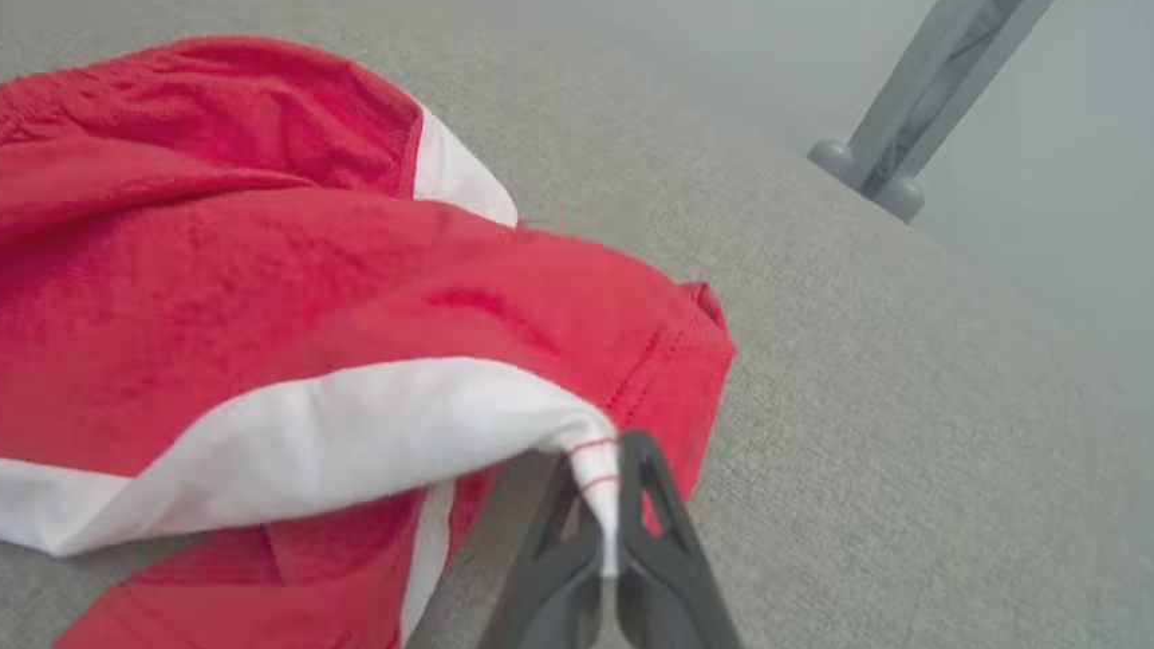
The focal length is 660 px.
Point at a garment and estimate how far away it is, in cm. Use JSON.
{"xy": [189, 311], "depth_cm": 15.5}
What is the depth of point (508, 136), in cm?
27.9
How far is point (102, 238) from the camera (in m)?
0.16
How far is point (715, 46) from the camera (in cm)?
60.5
